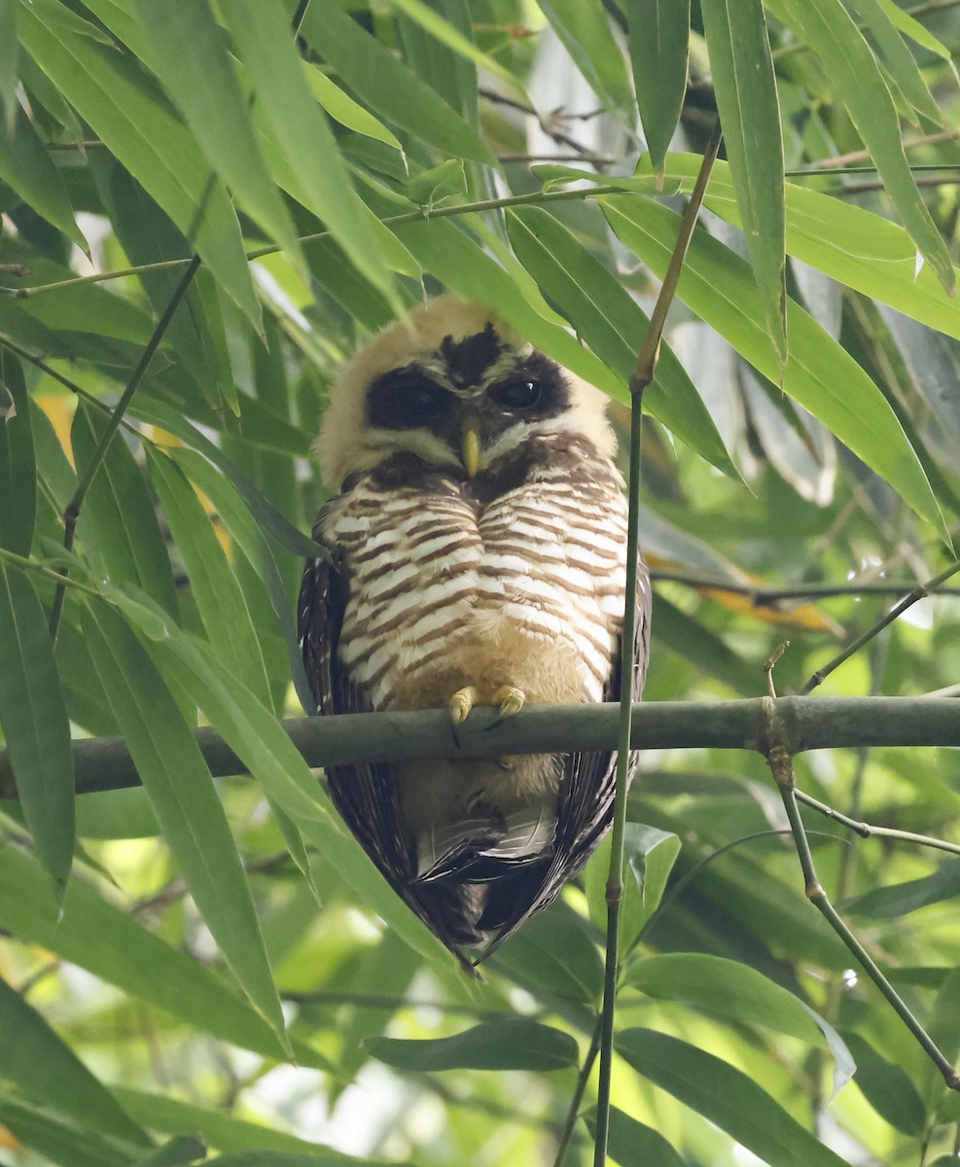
(1) need width of the green leaf near (185, 801)
Solution: 3.2 cm
(2) Find the depth of the thin twig near (323, 234).
Solution: 119.1 cm
(3) The green leaf near (185, 801) — real length?
Solution: 24.5 cm
(4) Please give distance of the thin twig near (323, 234) from the green leaf near (185, 801).
Solution: 32.4 cm
